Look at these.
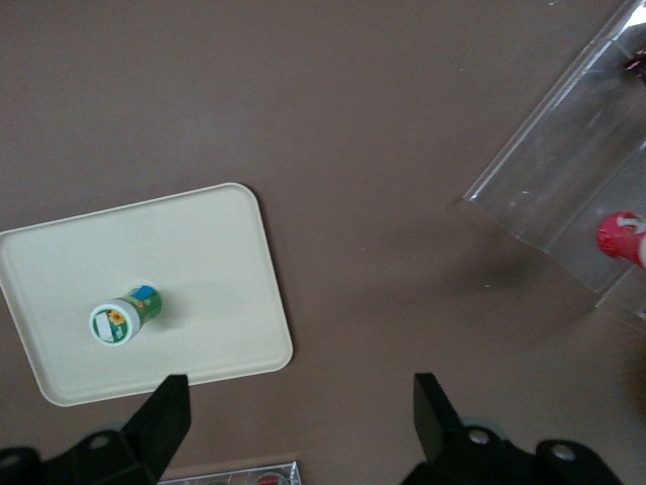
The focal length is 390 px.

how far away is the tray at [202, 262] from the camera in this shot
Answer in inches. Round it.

Approx. 21 in.

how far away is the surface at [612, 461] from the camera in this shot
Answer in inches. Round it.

Approx. 22 in.

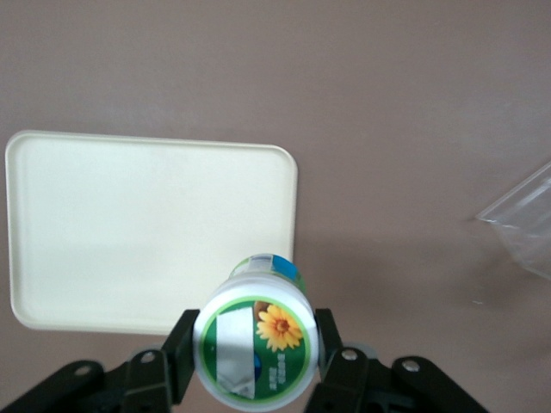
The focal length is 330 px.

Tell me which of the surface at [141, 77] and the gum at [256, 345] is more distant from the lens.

The surface at [141, 77].

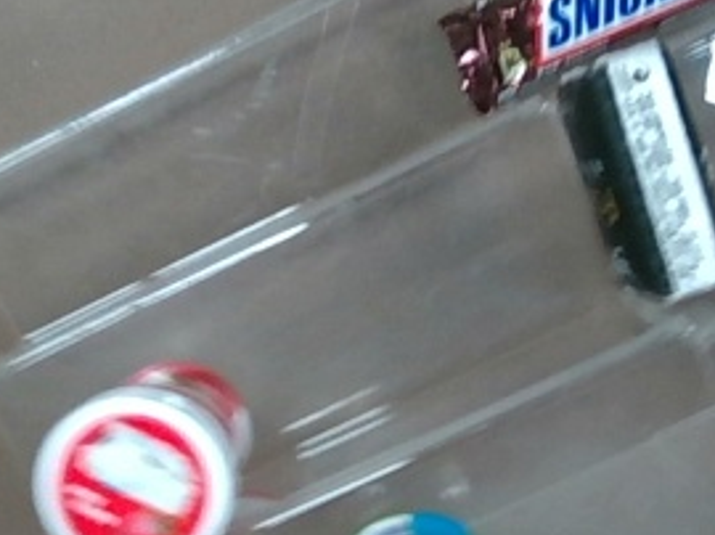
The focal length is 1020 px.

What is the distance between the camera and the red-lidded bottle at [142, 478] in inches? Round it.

Approx. 11 in.

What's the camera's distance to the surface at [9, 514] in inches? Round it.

Approx. 18 in.

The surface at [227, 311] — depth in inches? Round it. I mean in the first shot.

Approx. 21 in.

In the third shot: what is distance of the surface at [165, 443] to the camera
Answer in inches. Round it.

Approx. 11 in.

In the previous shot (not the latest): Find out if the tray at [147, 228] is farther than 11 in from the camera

Yes.

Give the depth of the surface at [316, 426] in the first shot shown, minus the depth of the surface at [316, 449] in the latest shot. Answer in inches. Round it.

5 in.

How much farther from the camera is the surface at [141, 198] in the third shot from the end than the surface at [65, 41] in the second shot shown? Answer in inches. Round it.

4 in.

